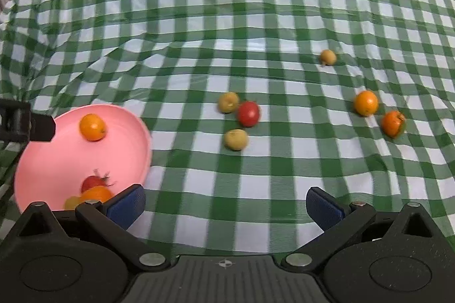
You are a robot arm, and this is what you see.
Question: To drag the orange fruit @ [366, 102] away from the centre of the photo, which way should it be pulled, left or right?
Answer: Right.

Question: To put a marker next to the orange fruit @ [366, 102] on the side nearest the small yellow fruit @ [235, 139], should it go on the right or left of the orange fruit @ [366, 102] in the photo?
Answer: Left.

